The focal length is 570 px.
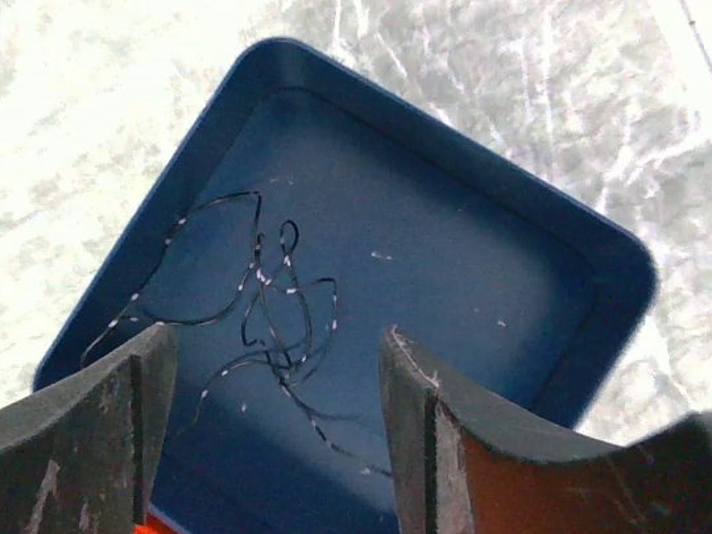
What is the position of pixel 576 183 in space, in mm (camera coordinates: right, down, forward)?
(103, -39, 280)

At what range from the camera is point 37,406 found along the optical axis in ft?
0.283

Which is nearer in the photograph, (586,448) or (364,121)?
(586,448)

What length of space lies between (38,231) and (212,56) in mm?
125

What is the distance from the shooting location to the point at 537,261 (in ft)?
0.899

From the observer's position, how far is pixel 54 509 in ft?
0.241

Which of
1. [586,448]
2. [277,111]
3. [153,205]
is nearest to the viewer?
[586,448]

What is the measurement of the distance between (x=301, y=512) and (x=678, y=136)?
248 mm

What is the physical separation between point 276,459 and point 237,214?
11.8cm

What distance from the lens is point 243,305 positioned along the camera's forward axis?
271mm

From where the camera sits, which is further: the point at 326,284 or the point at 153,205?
the point at 326,284

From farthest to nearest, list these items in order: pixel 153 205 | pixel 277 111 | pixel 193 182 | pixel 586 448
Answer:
pixel 277 111, pixel 193 182, pixel 153 205, pixel 586 448

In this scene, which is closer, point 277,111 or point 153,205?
point 153,205

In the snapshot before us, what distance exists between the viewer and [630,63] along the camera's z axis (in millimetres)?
286

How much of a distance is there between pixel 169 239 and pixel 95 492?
0.193 metres

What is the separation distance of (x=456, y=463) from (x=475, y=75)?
24.0cm

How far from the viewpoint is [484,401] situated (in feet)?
0.310

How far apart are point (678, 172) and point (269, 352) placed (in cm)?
20.8

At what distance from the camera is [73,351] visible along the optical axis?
227mm

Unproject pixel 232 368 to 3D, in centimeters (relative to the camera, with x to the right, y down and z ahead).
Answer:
(-5.9, 4.8, 26.8)

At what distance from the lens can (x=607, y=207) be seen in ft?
0.916

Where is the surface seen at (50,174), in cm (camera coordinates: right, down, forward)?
(-15.6, -4.7, 27.7)

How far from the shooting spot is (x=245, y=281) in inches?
10.73
